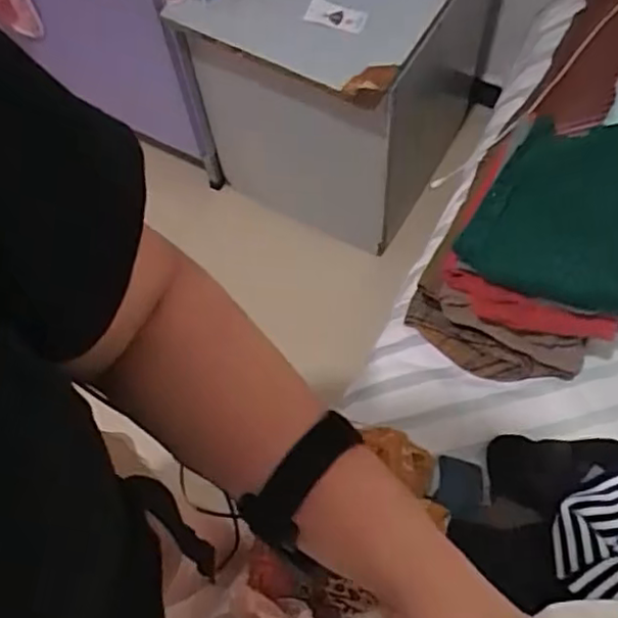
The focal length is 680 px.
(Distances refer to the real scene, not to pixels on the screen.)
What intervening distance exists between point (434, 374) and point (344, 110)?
18.20 inches

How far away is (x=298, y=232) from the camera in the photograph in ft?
4.99

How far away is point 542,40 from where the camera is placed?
1095 mm

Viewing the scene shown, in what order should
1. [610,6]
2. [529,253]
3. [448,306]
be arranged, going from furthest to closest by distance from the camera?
[610,6]
[448,306]
[529,253]

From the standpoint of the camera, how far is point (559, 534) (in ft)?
2.38

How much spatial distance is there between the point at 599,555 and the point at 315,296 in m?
0.95

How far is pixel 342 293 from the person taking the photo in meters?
1.55

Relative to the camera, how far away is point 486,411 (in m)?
0.88

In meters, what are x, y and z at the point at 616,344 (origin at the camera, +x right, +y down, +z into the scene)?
(0.414, 0.048, 0.912)

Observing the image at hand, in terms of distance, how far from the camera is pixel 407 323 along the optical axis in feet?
3.07

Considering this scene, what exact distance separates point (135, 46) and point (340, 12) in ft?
1.29

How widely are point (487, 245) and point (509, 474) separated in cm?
28.0

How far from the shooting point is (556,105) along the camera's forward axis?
3.411ft

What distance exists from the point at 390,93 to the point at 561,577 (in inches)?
27.64

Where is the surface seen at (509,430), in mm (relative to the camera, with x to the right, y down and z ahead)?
(253, 153, 859)

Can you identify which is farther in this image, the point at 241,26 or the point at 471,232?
the point at 241,26

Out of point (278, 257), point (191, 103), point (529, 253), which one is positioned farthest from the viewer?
point (278, 257)

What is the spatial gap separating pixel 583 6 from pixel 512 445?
722 mm

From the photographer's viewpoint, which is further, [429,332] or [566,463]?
[429,332]

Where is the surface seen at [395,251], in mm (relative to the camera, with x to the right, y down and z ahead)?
(189, -124, 1470)

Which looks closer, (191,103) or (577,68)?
(577,68)

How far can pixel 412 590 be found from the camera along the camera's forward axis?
1.087ft

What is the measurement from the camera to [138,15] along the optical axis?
110.0 cm
